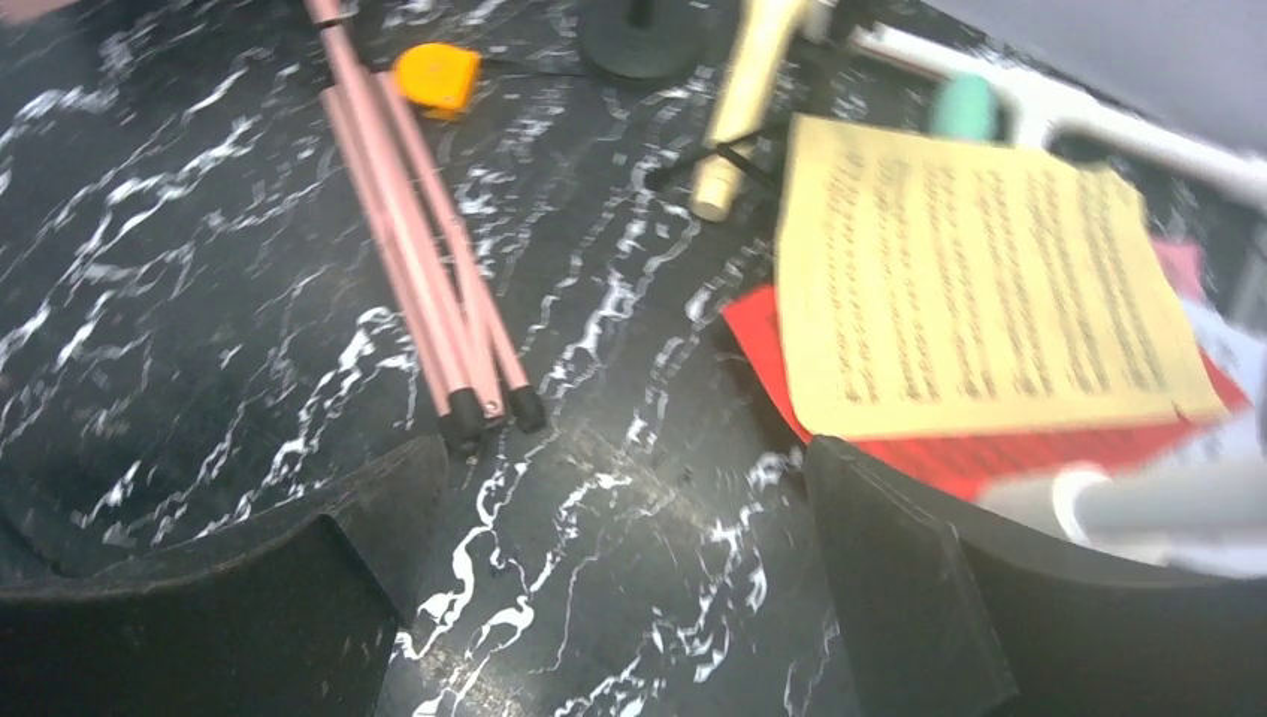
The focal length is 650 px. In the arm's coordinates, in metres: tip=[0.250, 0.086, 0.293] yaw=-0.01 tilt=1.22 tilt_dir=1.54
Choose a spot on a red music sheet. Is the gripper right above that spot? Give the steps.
Red music sheet: pixel (956, 462)
Spot straight below the gripper: (604, 543)
Gap right in the image ≈ 0.214 m
Gap up in the image ≈ 0.042 m
Image right, in the arm's axes = (cos(yaw), sin(yaw)) = (cos(-0.01), sin(-0.01)) = (1.000, -0.010)
Image up, in the arm's axes = (-sin(yaw), cos(yaw)) = (0.010, 1.000)
Move = gap right × image right + gap up × image up = 0.214 × (1.000, -0.010) + 0.042 × (0.010, 1.000) = (0.214, 0.040) m
New position = tip + move = (0.250, 0.086) + (0.214, 0.040) = (0.464, 0.126) m
Length of the move = √(0.214² + 0.040²) = 0.218 m
Lined up (within 0.02 m)? 0.218 ≥ 0.02, so no
